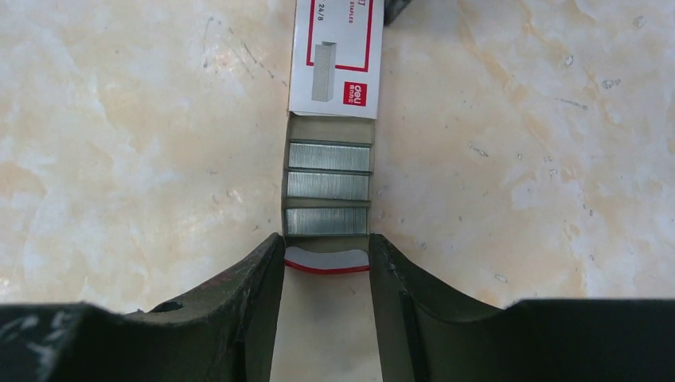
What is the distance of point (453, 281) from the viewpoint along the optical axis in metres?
0.160

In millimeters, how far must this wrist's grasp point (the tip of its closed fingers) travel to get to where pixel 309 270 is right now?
15

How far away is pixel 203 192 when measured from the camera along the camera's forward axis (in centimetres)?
15.0

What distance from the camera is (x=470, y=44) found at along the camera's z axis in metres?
0.168

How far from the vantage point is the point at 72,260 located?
0.467 ft

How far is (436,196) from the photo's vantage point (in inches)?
6.36

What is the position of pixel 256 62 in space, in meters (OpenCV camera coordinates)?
(-0.037, -0.059, 0.155)

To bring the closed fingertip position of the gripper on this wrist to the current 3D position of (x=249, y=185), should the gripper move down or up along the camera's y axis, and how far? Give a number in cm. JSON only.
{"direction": "up", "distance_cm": 2.4}

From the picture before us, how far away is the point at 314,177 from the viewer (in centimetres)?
14.8

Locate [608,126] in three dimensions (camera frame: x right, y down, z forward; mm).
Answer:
(138, -34, 174)

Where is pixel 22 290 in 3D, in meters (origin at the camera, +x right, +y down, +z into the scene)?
(-0.129, 0.040, 0.140)

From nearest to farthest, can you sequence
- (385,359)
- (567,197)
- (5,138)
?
(385,359) → (5,138) → (567,197)

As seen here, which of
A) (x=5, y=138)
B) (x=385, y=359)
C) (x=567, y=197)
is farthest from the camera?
(x=567, y=197)

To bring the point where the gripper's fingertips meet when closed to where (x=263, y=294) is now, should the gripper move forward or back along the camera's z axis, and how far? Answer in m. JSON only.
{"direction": "back", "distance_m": 0.051}

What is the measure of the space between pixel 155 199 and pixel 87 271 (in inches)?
1.59

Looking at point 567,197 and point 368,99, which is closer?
point 368,99

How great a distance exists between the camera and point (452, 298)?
7.9cm

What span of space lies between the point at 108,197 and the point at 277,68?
3.63 inches

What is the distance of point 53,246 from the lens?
0.142 m

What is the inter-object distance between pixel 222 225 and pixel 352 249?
0.190ft

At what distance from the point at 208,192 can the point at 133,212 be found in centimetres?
3.3

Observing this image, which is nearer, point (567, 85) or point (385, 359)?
point (385, 359)

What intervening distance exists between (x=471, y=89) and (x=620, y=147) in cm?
8.4

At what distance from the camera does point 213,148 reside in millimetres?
151

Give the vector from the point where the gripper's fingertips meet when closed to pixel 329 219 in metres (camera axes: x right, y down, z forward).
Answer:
(0.000, -0.009, 0.001)

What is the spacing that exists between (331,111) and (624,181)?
15.4cm

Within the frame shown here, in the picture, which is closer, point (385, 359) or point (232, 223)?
point (385, 359)
